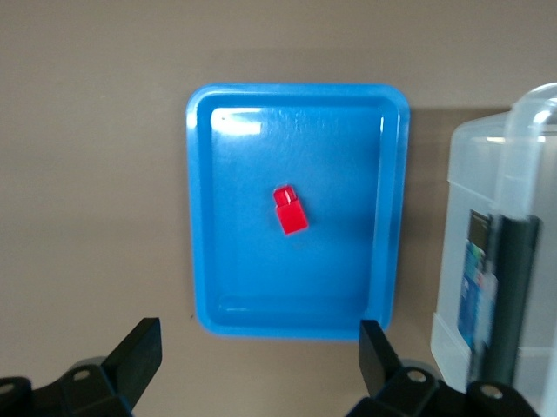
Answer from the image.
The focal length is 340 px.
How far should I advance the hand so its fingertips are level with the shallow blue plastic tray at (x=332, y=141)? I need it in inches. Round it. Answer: 11 in
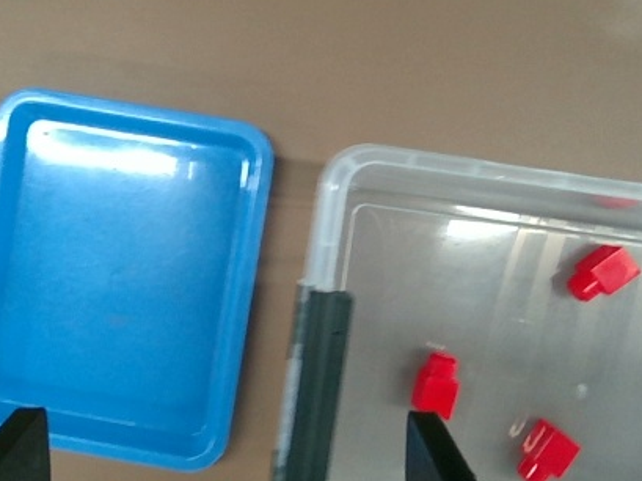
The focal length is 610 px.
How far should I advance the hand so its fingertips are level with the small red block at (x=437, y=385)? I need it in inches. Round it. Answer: 15 in
